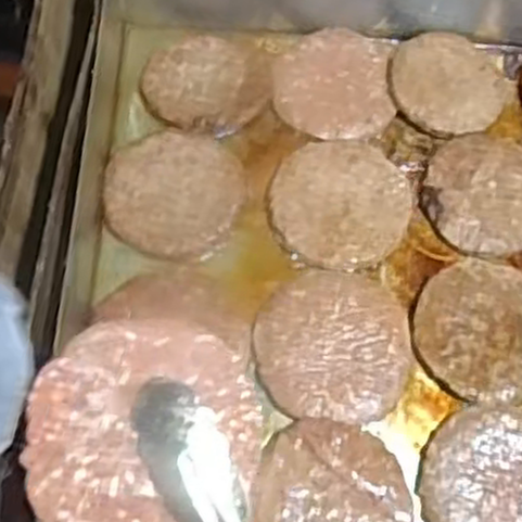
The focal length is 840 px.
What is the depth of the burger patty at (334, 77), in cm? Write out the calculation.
Edge pixels: (271, 100), (393, 100)
True size ≈ 9.3 cm
Size in the image = 393 - 271 = 122 px
Depth = focal length · true size / size in the image = 840 · 9.3 / 122 = 64.0 cm
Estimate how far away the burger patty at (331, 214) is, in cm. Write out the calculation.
Edge pixels: (267, 206), (413, 206)
True size ≈ 10.4 cm
Size in the image = 413 - 267 = 146 px
Depth = focal length · true size / size in the image = 840 · 10.4 / 146 = 59.8 cm
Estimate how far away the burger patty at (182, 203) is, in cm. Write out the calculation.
Edge pixels: (102, 193), (246, 193)
True size ≈ 10.1 cm
Size in the image = 246 - 102 = 144 px
Depth = focal length · true size / size in the image = 840 · 10.1 / 144 = 58.9 cm
